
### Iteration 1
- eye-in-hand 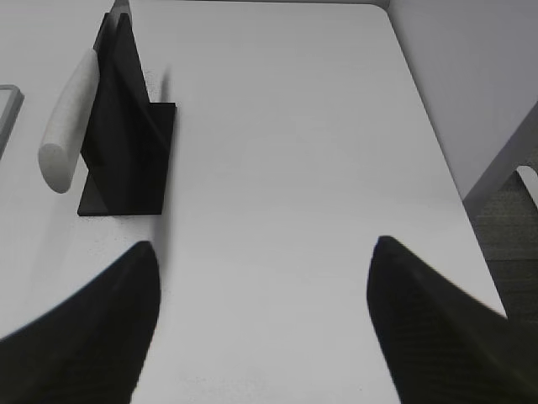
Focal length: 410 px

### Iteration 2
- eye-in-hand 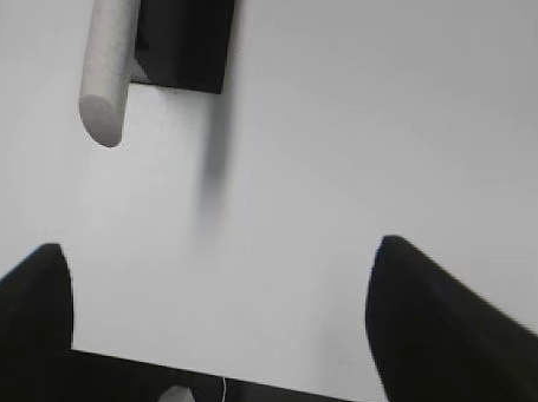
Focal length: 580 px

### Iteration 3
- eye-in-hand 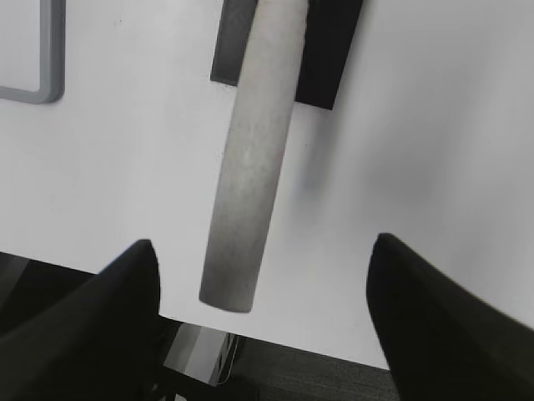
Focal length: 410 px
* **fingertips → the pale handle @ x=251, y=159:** 3.4 cm
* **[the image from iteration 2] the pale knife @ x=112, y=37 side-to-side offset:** 4.6 cm to the left
